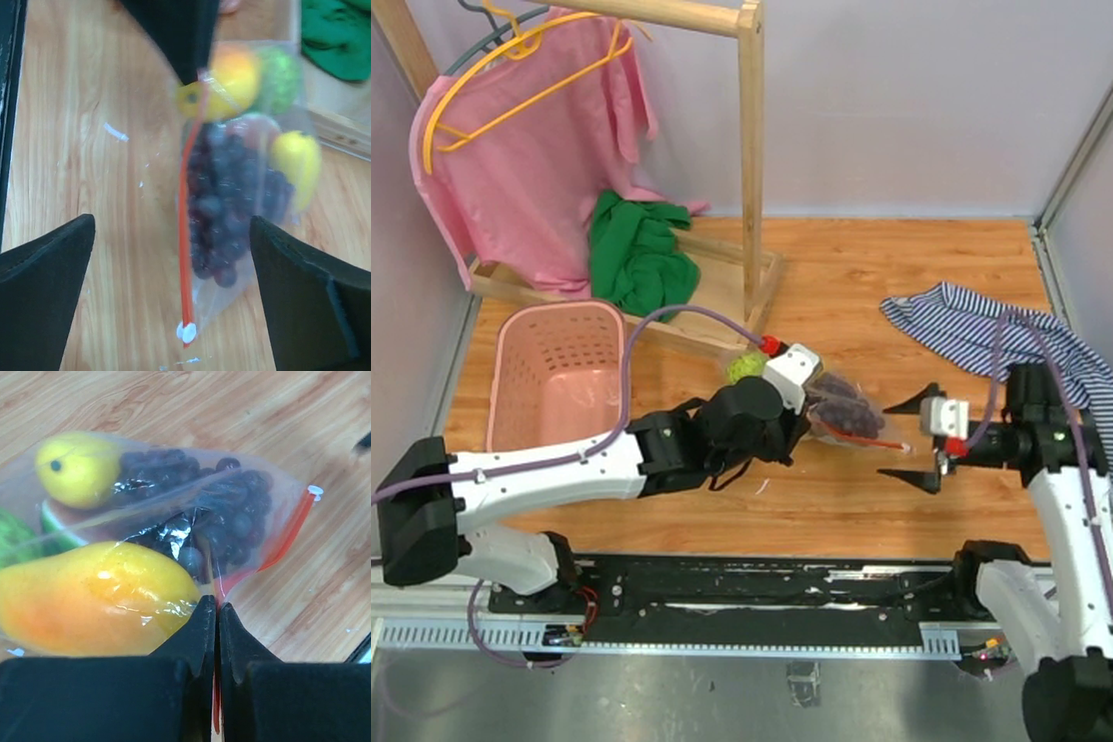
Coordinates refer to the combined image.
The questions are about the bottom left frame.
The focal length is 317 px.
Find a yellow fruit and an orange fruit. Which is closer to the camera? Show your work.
Yellow fruit: at (77, 468), depth ~ 22.7 cm
Orange fruit: at (92, 597), depth ~ 15.0 cm
Compare the depths: 15.0 < 22.7
Closer to the camera: orange fruit
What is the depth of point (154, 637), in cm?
15.2
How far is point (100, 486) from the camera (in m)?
0.233
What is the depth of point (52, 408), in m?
0.340
